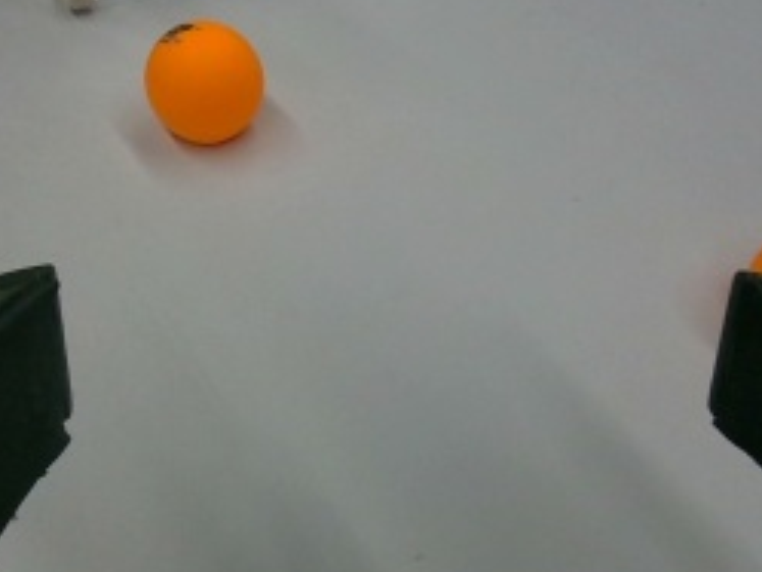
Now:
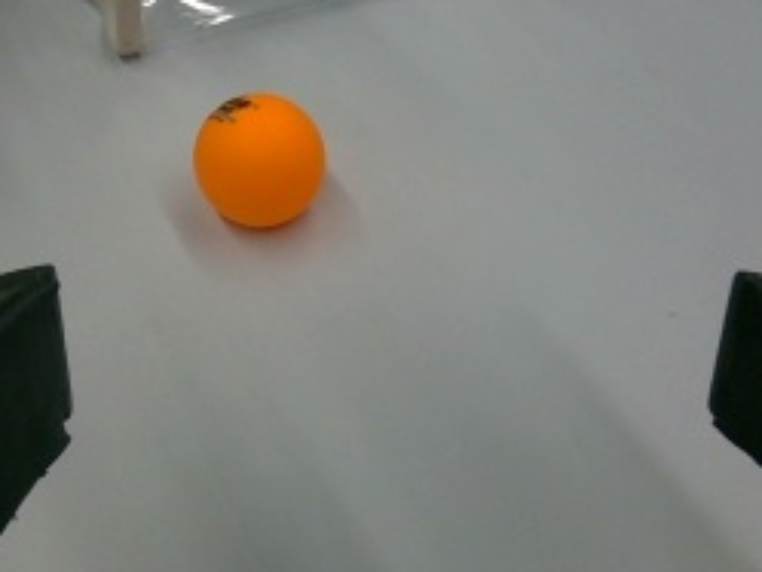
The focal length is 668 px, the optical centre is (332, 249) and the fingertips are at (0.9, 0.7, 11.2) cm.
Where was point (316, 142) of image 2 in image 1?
[255, 62]
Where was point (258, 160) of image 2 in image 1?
[202, 78]
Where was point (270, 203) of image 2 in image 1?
[215, 118]
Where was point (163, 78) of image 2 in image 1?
[114, 29]
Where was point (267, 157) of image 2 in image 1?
[211, 75]
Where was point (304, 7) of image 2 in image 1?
out of view
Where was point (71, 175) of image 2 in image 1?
[32, 111]
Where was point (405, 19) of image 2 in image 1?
out of view
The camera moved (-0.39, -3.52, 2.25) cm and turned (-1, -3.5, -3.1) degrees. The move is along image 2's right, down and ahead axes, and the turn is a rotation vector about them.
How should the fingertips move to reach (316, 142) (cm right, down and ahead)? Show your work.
Match in image 1: (255, 62)
Lens distortion: small
Without the rotation = (255, 62) rotated by (1, 3.5, 3.1) degrees = (306, 47)
Shift in y = 47 - 142 = -95 px
Pixels from centre = 47 - 249 = -202 px
Depth = (focal length * move down - pixels from centre * move ahead) / shift = (668 * (-3.52) - (-202) * 2.25) / (-95) = (-2351.36 - (-454.5)) / (-95) = -1896.86 / (-95) = 20.0 cm
Right of the camera = (x - centre x) * depth / focal length = (316 - 332) * 20.0 / 668 = -0.5 cm
Down from the camera = (y - centre y) * depth / focal length = (142 - 249) * 20.0 / 668 = -3.2 cm
From the fingertips = (right, down, depth) - fingertips = (-0.5, -3.2, 20.0) - (0.9, 0.7, 11.2) = (-1.4, -3.9, 8.8) cm
Between the fingers? no
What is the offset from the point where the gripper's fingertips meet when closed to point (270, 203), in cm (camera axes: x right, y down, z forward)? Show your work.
Match in image 1: (215, 118)
Lens distortion: small
Without the rotation = (215, 118) rotated by (1, 3.5, 3.1) degrees = (264, 102)
Shift in y = 102 - 203 = -101 px
Pixels from centre = 102 - 249 = -147 px
Depth = (focal length * move down - pixels from centre * move ahead) / shift = (668 * (-3.52) - (-147) * 2.25) / (-101) = (-2351.36 - (-330.75)) / (-101) = -2020.61 / (-101) = 20.0 cm
Right of the camera = (x - centre x) * depth / focal length = (270 - 332) * 20.0 / 668 = -1.9 cm
Down from the camera = (y - centre y) * depth / focal length = (203 - 249) * 20.0 / 668 = -1.4 cm
From the fingertips = (right, down, depth) - fingertips = (-1.9, -1.4, 20.0) - (0.9, 0.7, 11.2) = (-2.8, -2.1, 8.8) cm
Between the fingers? no
